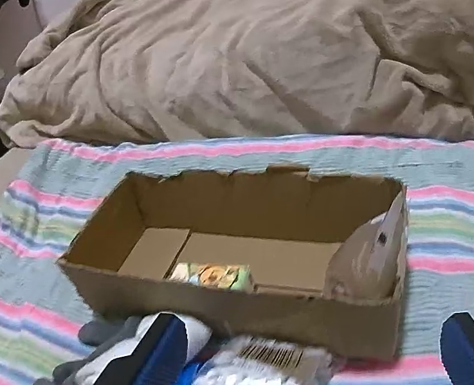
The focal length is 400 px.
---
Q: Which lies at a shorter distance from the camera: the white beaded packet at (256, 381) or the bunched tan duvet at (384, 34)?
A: The white beaded packet
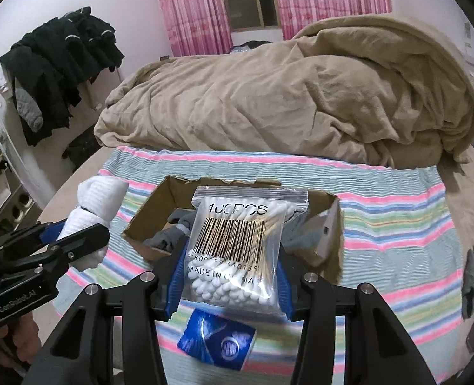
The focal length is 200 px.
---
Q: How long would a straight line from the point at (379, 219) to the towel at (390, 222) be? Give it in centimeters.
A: 2.3 centimeters
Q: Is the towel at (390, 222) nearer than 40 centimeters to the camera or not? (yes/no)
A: Yes
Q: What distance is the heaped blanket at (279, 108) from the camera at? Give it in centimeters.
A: 34.4 centimeters
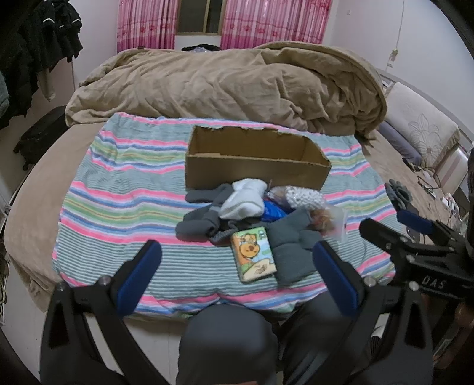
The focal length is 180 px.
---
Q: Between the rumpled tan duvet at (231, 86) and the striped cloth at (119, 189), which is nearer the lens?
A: The striped cloth
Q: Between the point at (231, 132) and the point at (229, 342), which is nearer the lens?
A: The point at (229, 342)
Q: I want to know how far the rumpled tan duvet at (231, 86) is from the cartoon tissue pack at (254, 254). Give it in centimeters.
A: 46.6 centimeters
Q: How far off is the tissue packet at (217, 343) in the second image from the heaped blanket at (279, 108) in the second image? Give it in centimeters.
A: 38.2 centimeters
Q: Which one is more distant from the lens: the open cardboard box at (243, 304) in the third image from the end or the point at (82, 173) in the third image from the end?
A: The point at (82, 173) in the third image from the end
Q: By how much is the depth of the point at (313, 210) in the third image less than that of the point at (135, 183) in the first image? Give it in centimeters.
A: 11.9 centimeters
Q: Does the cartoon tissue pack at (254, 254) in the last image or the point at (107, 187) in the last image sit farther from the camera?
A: The point at (107, 187) in the last image
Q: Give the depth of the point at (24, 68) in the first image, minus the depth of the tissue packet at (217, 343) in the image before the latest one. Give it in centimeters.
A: 58.5 centimeters
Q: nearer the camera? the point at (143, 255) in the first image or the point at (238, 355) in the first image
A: The point at (238, 355) in the first image
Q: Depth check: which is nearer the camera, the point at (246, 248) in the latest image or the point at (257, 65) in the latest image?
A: The point at (246, 248) in the latest image
